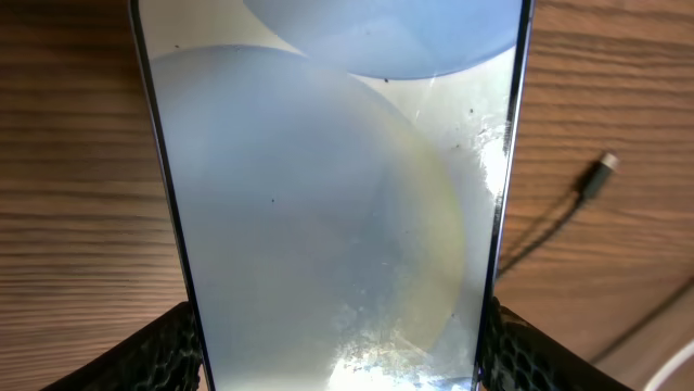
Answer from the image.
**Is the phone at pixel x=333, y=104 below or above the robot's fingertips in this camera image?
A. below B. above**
B

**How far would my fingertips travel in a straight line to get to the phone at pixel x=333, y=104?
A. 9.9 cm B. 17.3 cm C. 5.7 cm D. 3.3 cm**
C

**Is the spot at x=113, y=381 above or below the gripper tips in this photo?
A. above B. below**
B

